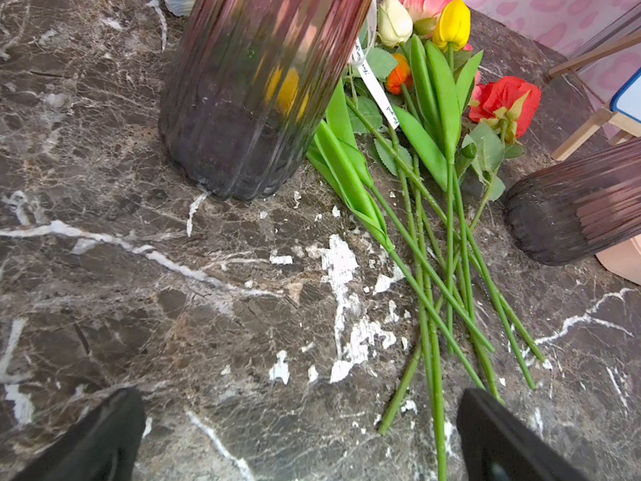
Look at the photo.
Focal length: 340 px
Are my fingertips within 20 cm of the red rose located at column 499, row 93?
Nope
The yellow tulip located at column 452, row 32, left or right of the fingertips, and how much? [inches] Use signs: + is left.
-6.1
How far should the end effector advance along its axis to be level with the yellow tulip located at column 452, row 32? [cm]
31.9
